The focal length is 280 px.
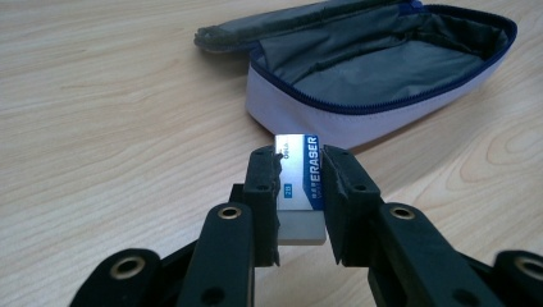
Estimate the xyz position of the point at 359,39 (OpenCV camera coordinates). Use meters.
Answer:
(0.083, -0.108, 0.261)

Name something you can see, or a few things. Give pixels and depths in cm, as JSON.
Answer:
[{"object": "eraser", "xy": [299, 186], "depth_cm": 10.1}]

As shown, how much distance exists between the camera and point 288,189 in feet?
0.328

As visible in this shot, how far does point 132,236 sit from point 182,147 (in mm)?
66

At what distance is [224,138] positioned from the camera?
0.199 m

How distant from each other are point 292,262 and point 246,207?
0.082 meters

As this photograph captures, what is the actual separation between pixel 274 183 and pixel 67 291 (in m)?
0.121

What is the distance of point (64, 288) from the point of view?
0.131 m

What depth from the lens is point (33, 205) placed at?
0.159 metres

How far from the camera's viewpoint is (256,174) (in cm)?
8.6

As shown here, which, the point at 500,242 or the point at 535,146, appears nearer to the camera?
the point at 500,242

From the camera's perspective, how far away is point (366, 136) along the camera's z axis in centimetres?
16.2

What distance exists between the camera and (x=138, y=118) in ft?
0.687

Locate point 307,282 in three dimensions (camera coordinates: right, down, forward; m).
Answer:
(0.018, 0.063, 0.137)

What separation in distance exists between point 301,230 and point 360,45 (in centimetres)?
22.9

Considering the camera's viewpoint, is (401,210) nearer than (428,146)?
Yes

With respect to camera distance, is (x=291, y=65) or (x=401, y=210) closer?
(x=401, y=210)

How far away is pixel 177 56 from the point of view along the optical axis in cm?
26.7
